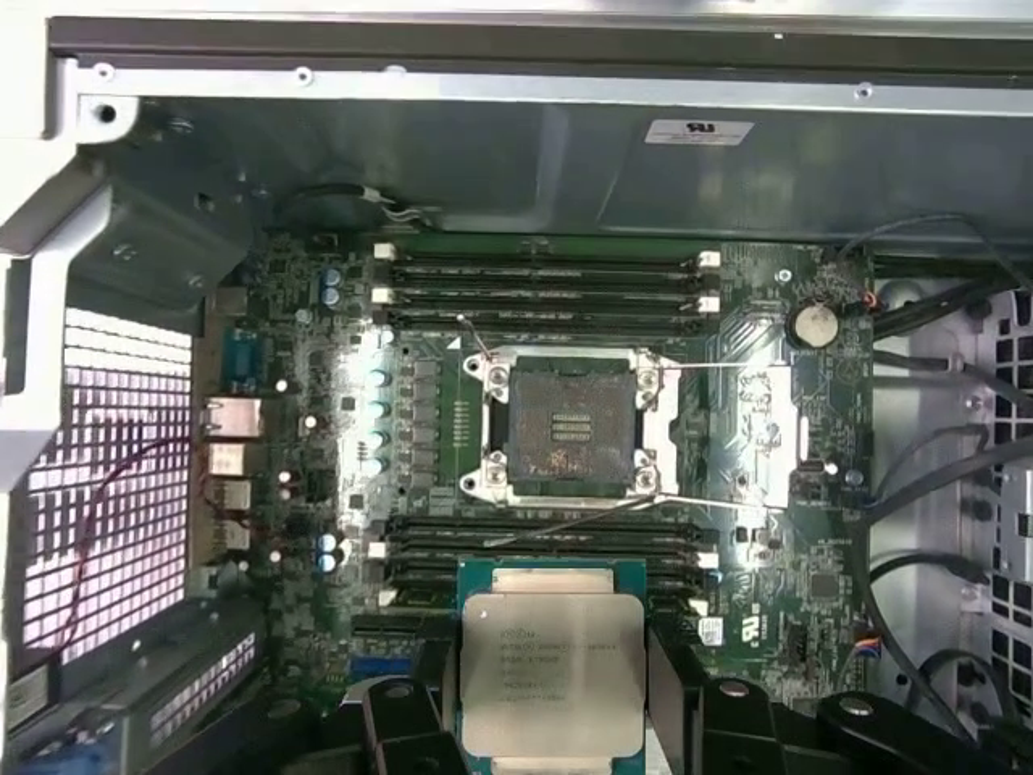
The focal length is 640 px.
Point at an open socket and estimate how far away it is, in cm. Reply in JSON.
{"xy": [568, 427], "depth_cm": 30.1}
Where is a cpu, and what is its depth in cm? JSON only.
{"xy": [552, 656], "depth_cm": 14.4}
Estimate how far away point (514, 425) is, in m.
0.30
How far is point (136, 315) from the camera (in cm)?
22.8
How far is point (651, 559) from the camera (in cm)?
29.9
